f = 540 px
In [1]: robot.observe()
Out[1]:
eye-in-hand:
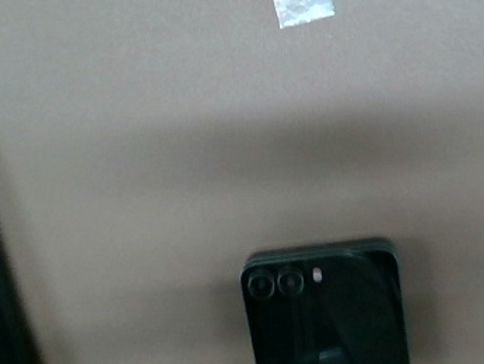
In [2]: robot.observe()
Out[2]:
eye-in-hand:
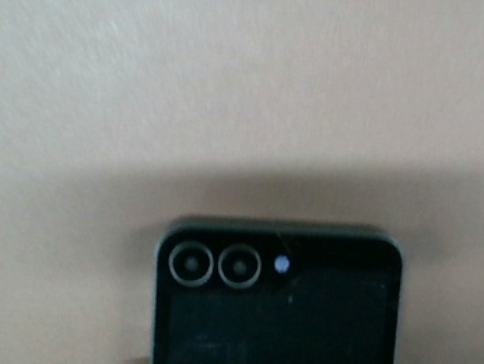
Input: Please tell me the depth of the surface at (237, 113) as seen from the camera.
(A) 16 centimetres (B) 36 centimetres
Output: A
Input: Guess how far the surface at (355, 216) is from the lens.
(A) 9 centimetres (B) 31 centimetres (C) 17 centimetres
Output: C
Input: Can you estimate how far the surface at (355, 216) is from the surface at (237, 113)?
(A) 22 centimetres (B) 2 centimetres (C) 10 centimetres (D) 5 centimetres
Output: D
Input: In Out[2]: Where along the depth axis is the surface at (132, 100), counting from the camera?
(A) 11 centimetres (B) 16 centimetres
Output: B
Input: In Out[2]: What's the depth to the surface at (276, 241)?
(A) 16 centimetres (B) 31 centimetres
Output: A
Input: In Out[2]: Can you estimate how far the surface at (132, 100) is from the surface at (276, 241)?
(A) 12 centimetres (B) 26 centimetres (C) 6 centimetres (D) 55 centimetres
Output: C
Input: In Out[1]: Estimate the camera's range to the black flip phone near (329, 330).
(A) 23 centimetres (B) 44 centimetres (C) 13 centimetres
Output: A
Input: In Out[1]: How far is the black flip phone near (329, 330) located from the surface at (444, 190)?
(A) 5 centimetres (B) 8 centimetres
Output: B
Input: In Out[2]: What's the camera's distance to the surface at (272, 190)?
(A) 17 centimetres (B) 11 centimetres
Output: A
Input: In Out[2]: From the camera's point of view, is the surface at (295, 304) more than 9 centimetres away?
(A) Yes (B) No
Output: A
